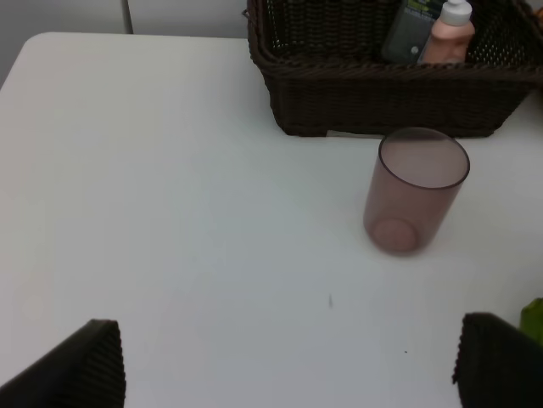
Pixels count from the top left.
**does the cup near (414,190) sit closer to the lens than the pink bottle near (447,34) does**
yes

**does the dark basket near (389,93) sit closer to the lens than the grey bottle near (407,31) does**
yes

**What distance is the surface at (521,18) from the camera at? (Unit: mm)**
533mm or so.

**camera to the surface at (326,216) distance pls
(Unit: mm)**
About 471mm.

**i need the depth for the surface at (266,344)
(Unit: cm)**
About 38.7cm from the camera.

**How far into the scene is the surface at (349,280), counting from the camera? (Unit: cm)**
I'd say 42.8cm.

